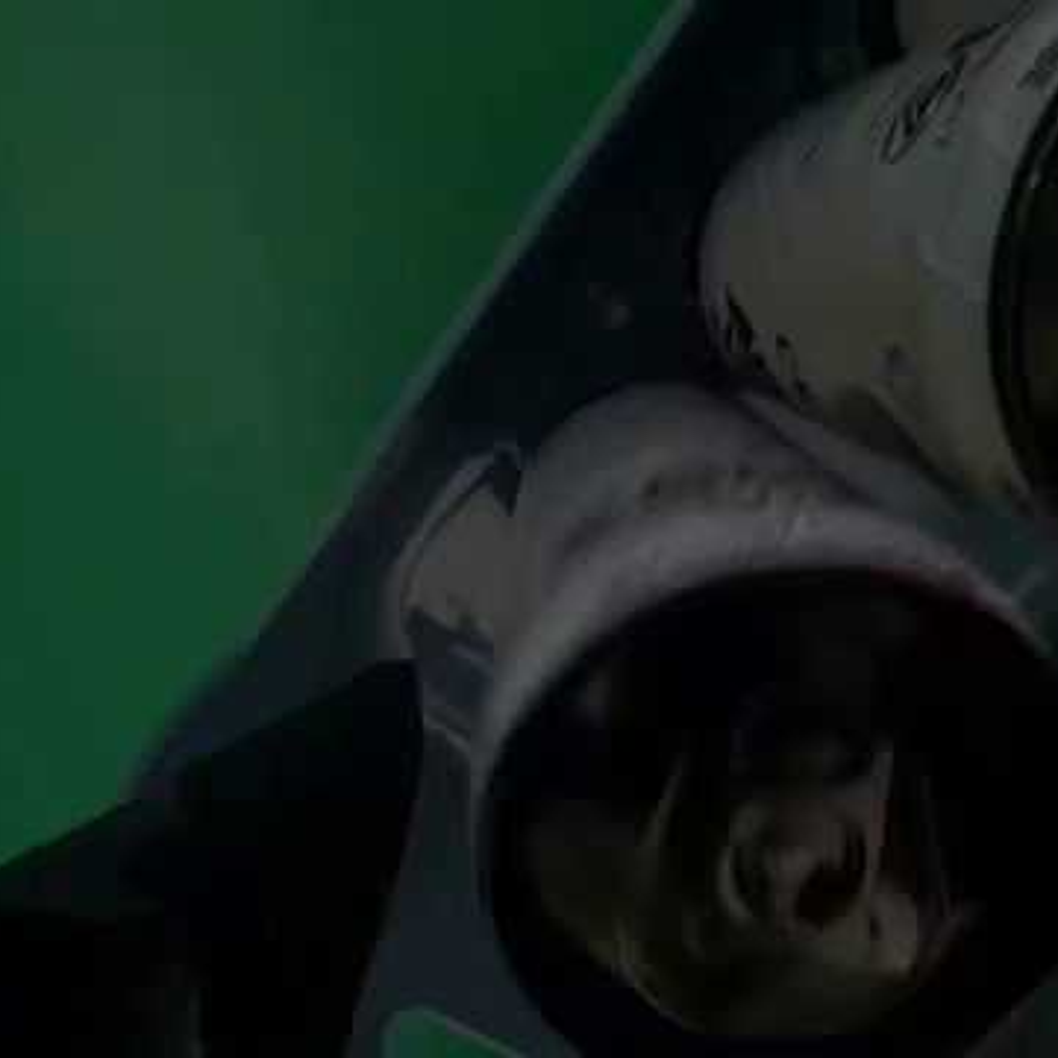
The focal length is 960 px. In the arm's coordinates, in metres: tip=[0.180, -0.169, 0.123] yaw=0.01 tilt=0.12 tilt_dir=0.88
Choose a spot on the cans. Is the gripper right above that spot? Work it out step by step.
Cans: at (750, 706)
Where the gripper would land: (688, 693)
Offset right in the image ≈ 0.000 m
Offset up in the image ≈ 0.012 m
Image right, in the arm's axes = (cos(yaw), sin(yaw)) = (cos(0.01), sin(0.01)) = (1.000, 0.010)
Image up, in the arm's axes = (-sin(yaw), cos(yaw)) = (-0.010, 1.000)
Move = offset right × image right + offset up × image up = 0.000 × (1.000, 0.010) + 0.012 × (-0.010, 1.000) = (0.000, 0.012) m
Goal = tip + move = (0.180, -0.169) + (0.000, 0.012) = (0.180, -0.157) m
Distance to move = √(0.000² + 0.012²) = 0.012 m
Lined up (within 0.02 m)? 0.012 < 0.02, so yes
